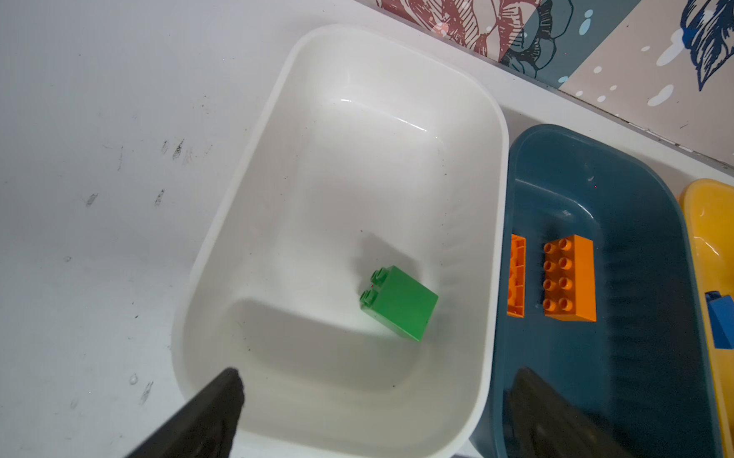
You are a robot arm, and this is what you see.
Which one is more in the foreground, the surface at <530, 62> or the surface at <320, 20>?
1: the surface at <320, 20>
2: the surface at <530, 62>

1: the surface at <320, 20>

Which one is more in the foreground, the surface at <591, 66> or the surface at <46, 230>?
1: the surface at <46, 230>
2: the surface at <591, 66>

1: the surface at <46, 230>

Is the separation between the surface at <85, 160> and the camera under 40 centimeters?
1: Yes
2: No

1: Yes

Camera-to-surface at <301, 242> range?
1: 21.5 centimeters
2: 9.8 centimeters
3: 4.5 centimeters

1: 21.5 centimeters

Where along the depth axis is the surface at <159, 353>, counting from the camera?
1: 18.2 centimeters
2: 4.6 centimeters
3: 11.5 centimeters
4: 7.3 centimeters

1: 18.2 centimeters

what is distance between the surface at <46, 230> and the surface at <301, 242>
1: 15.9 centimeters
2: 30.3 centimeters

1: 15.9 centimeters

